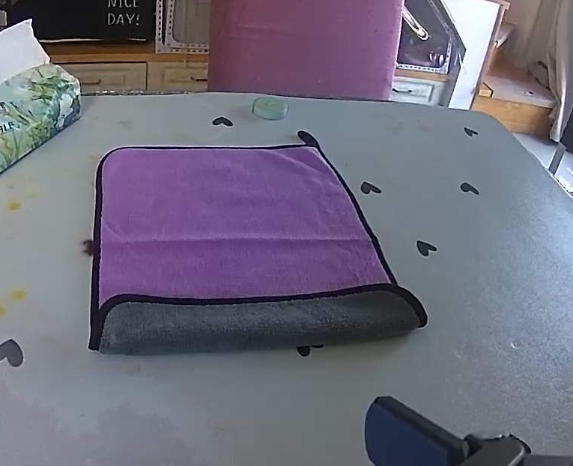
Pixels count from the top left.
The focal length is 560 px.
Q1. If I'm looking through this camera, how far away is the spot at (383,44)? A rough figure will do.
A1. About 218 cm

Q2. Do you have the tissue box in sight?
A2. Yes

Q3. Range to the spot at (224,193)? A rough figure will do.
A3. About 63 cm

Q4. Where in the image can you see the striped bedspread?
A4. No striped bedspread in view

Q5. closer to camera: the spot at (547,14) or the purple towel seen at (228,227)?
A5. The purple towel seen at (228,227)

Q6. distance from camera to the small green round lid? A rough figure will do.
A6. About 83 cm

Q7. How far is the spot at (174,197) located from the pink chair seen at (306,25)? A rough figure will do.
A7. About 162 cm

